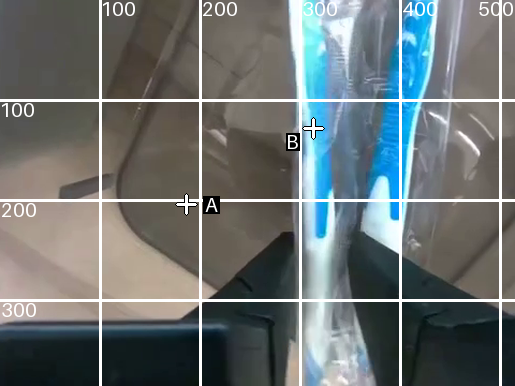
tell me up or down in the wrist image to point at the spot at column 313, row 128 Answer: Up.
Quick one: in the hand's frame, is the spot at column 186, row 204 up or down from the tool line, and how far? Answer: Up: 0.6 cm.
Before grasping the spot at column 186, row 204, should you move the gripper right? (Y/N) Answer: N.
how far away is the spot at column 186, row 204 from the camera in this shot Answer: 12.8 cm.
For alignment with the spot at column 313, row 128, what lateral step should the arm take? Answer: Left: 0.5 cm.
